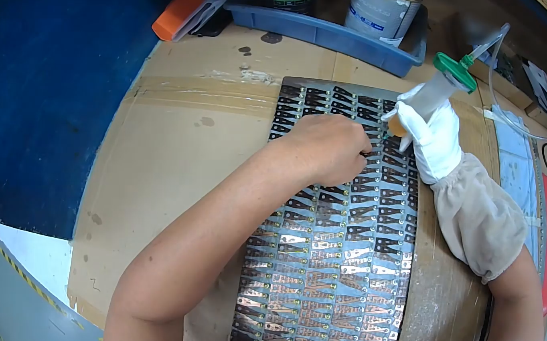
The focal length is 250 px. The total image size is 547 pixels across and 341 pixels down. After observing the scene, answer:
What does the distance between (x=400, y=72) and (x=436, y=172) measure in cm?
23.9

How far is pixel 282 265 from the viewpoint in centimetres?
26.2

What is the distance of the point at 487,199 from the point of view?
20.2 cm

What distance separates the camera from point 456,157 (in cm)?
21.6

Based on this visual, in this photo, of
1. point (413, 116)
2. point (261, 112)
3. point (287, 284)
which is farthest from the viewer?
point (261, 112)

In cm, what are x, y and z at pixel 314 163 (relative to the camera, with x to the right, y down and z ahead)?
(3.2, -0.5, 19.0)

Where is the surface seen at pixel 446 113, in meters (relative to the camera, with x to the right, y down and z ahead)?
(0.180, -0.064, 0.209)

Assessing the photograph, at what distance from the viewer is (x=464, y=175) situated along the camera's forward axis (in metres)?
0.208

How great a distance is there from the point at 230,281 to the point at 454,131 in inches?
12.46

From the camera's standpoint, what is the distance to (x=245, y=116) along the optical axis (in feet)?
1.152

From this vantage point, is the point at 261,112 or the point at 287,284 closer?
the point at 287,284

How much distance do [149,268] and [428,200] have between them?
12.12 inches

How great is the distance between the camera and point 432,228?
249 millimetres

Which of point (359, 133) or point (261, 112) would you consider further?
point (261, 112)

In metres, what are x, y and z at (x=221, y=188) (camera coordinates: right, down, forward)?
(-0.041, 0.014, 0.189)

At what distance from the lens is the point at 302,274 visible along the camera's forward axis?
0.256m

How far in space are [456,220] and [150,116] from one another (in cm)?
45.9

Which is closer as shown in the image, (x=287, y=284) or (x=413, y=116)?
(x=413, y=116)

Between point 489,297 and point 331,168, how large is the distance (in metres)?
0.295

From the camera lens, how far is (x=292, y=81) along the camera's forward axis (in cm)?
35.2

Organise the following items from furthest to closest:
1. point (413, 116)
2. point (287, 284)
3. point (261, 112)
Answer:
1. point (261, 112)
2. point (287, 284)
3. point (413, 116)

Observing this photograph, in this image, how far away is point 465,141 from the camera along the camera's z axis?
0.917 feet

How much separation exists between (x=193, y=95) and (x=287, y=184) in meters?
0.272
